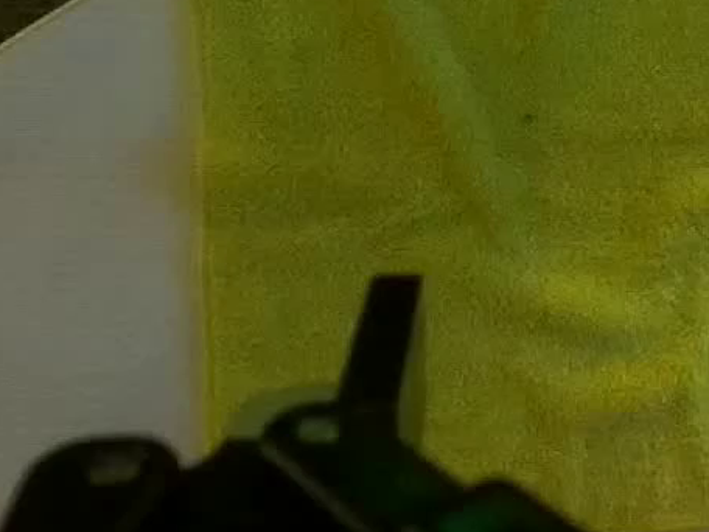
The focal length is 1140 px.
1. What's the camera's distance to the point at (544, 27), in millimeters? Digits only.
515
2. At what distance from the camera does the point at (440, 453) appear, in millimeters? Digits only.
578
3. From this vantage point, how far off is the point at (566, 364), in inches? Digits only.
22.2
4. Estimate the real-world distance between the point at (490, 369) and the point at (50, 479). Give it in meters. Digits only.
0.463
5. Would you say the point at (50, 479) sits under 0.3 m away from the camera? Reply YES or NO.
YES
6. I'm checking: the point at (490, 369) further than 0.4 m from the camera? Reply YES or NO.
YES
